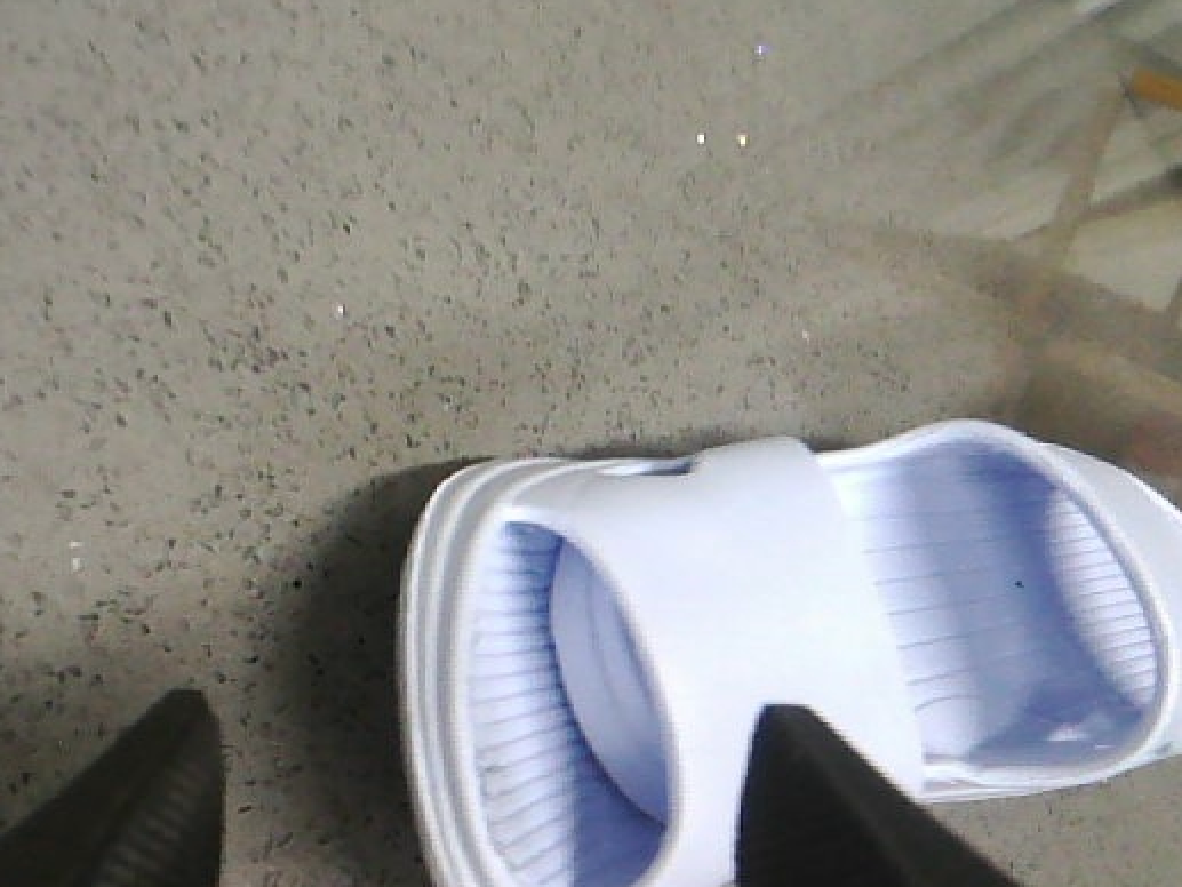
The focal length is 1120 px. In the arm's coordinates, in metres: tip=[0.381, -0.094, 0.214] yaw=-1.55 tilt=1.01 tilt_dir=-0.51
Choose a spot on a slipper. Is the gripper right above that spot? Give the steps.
Slipper: pixel (988, 606)
Spot straight below the gripper: (91, 857)
Error right in the image ≈ 0.221 m
Error up in the image ≈ 0.082 m
Image right, in the arm's axes = (cos(yaw), sin(yaw)) = (cos(-1.55), sin(-1.55)) = (0.021, -1.000)
Image up, in the arm's axes = (-sin(yaw), cos(yaw)) = (1.000, 0.021)
Move = error right × image right + error up × image up = 0.221 × (0.021, -1.000) + 0.082 × (1.000, 0.021) = (0.087, -0.219) m
Goal = tip + move = (0.381, -0.094) + (0.087, -0.219) = (0.468, -0.313) m
Distance to move = √(0.087² + (-0.219)²) = 0.236 m
Lined up (within 0.02 m)? 0.236 ≥ 0.02, so no
